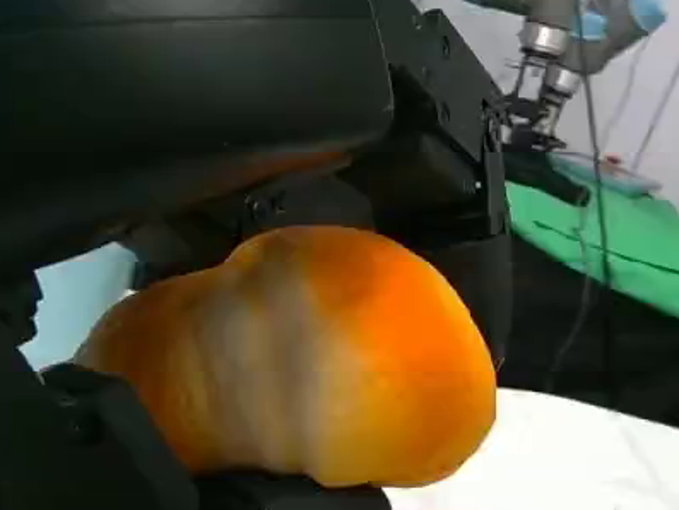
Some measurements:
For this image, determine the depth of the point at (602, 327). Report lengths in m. Estimated at 0.712 m.
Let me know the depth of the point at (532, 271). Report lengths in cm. Somewhere near 70.4 cm.
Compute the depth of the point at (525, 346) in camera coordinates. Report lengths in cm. About 71.8 cm.
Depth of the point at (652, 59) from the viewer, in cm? 196.6 cm from the camera.
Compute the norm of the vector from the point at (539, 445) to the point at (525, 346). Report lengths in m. They're about 0.273 m apart.
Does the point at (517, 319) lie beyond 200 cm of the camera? nope
